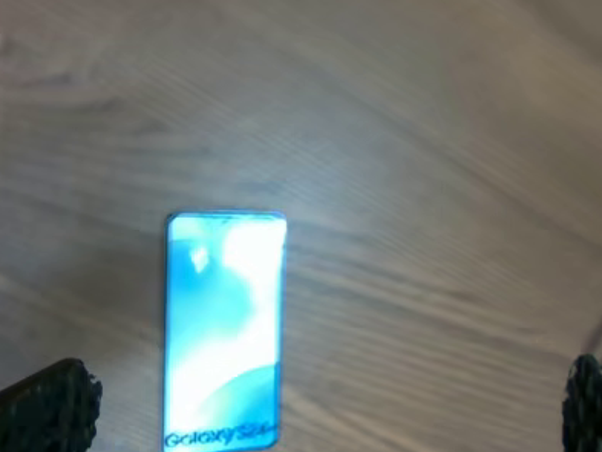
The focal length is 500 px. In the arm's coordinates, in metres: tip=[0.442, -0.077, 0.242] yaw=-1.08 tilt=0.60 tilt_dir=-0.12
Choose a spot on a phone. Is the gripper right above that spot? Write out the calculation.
Phone: pixel (224, 244)
Going straight down, the gripper lands at: (195, 272)
Gap right in the picture ≈ 0.018 m
Gap up in the picture ≈ 0.017 m
Picture right, in the arm's axes = (cos(yaw), sin(yaw)) = (cos(-1.08), sin(-1.08)) = (0.471, -0.882)
Picture up, in the arm's axes = (-sin(yaw), cos(yaw)) = (0.882, 0.471)
Move = gap right × picture right + gap up × picture up = 0.018 × (0.471, -0.882) + 0.017 × (0.882, 0.471) = (0.023, -0.008) m
Goal = tip + move = (0.442, -0.077) + (0.023, -0.008) = (0.465, -0.085) m
Distance to move = √(0.023² + (-0.008)²) = 0.024 m
Lined up (within 0.02 m)? 0.024 ≥ 0.02, so no
